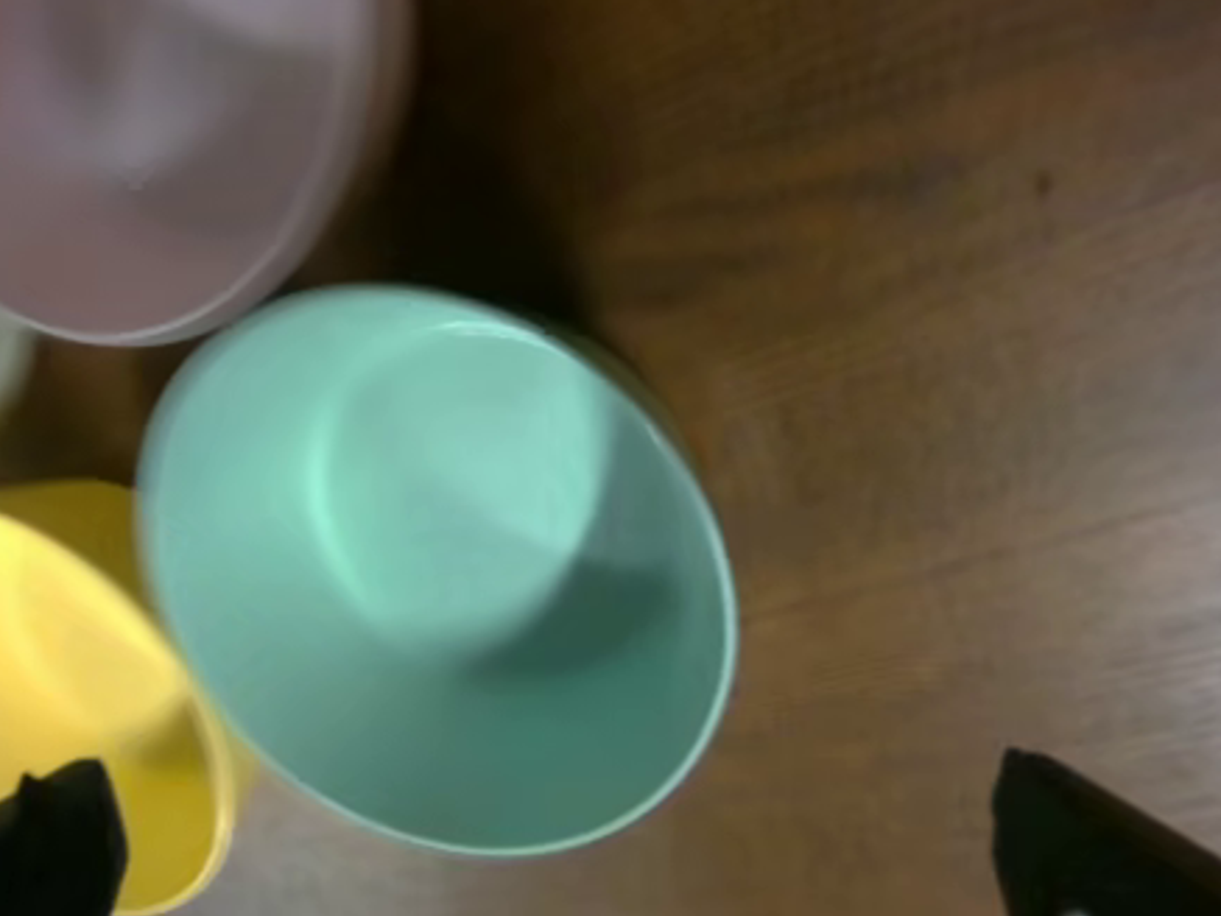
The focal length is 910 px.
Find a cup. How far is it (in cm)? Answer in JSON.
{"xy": [437, 548], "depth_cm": 22.2}
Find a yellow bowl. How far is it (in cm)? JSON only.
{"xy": [1, 663], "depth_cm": 27.0}
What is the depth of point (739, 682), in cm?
21.2
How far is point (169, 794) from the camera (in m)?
0.265
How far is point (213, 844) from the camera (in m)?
0.226
